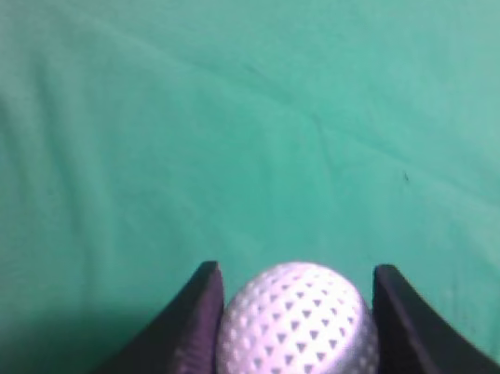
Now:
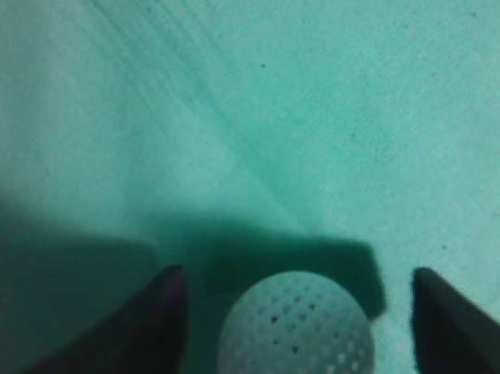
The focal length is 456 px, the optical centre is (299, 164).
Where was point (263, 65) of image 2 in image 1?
out of view
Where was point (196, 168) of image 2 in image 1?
[18, 6]
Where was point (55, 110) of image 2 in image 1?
out of view
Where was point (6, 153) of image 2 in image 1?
out of view
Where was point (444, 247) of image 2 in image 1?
[150, 1]
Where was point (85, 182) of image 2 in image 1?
out of view
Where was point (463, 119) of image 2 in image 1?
out of view
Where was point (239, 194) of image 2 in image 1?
[42, 11]
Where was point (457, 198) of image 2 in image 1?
out of view
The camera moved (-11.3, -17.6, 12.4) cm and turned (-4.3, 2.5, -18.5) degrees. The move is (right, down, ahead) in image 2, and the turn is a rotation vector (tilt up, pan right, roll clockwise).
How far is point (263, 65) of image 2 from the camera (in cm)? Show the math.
Match in image 1: out of view, so can't triangulate
Depth by eye: about 15.2 cm
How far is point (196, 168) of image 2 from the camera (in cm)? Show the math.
Match in image 1: (18, 6)
Lens distortion: small
Corrected for the turn = (18, 6) rotated by (4.3, -2.5, 18.5) degrees = (54, -128)
Parallax in y = -128 - 168 = -296 px
Pixels from centre = -128 - 164 = -292 px
Depth = (focal length * move down - pixels from centre * move ahead) / parallax = (456 * (-17.6) - (-292) * 12.4) / (-296) = (-8025.6 - (-3620.8)) / (-296) = -4404.8 / (-296) = 14.9 cm
